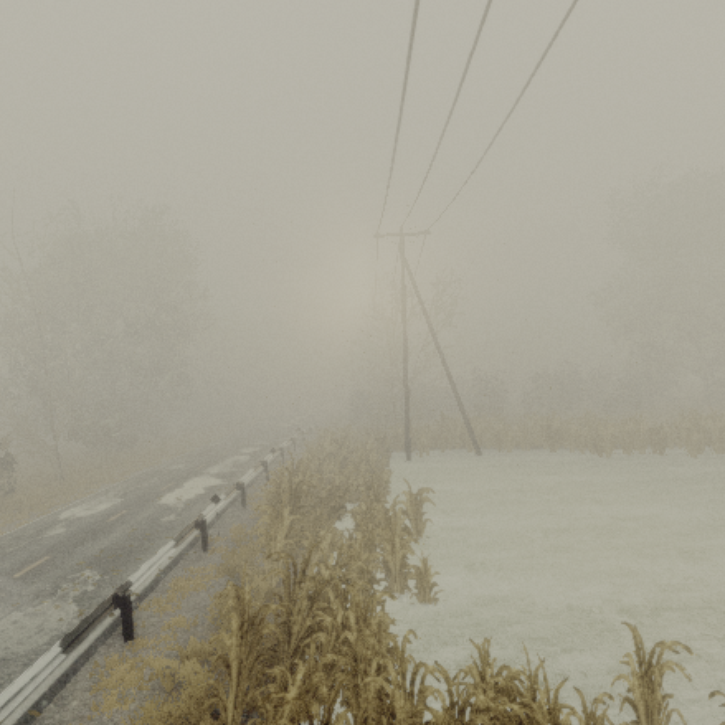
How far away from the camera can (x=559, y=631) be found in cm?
1018

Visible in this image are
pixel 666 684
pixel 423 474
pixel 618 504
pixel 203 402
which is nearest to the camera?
pixel 666 684

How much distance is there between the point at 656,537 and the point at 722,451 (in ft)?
38.7

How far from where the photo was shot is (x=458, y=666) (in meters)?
9.11

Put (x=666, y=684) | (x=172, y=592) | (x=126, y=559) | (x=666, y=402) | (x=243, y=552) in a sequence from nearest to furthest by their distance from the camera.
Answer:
(x=666, y=684)
(x=172, y=592)
(x=243, y=552)
(x=126, y=559)
(x=666, y=402)

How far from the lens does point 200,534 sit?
626 inches

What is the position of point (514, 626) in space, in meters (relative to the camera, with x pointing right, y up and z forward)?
(2.94, -5.23, 10.46)

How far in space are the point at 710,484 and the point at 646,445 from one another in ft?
18.7

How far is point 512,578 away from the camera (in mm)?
12854

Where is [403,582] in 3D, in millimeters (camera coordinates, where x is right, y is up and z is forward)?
(851, -4787, 11367)

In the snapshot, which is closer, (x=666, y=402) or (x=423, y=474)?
(x=423, y=474)

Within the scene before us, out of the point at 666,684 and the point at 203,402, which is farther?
the point at 203,402

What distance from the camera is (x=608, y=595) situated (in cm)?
1166

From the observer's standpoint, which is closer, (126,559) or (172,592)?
(172,592)

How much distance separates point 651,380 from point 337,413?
30114 millimetres

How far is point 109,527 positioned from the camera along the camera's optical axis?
55.1 feet

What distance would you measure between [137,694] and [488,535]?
1108 cm

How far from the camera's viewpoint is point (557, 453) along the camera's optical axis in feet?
90.6

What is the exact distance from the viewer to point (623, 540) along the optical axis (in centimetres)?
1497
